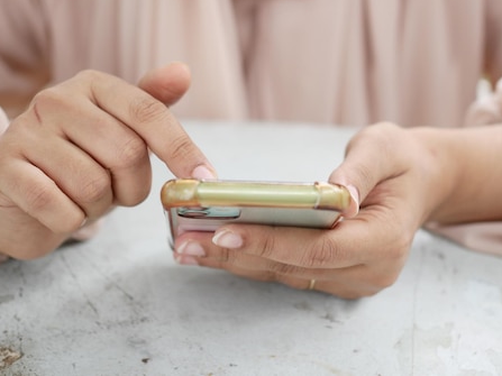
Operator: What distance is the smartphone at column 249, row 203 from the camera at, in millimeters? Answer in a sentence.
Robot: The camera sees the smartphone at column 249, row 203 at a depth of 404 mm.
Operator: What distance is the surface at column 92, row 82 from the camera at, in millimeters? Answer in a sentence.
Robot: The camera sees the surface at column 92, row 82 at a depth of 490 mm.
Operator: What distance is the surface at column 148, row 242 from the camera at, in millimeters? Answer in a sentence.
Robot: The camera sees the surface at column 148, row 242 at a depth of 556 mm.
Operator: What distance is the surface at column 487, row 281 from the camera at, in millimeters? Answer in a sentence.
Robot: The camera sees the surface at column 487, row 281 at a depth of 522 mm.
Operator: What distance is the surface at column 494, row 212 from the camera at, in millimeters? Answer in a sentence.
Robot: The camera sees the surface at column 494, row 212 at a depth of 573 mm.
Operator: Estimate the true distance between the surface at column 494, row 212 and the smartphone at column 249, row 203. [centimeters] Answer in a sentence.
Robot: The distance of the surface at column 494, row 212 from the smartphone at column 249, row 203 is about 21.9 cm.
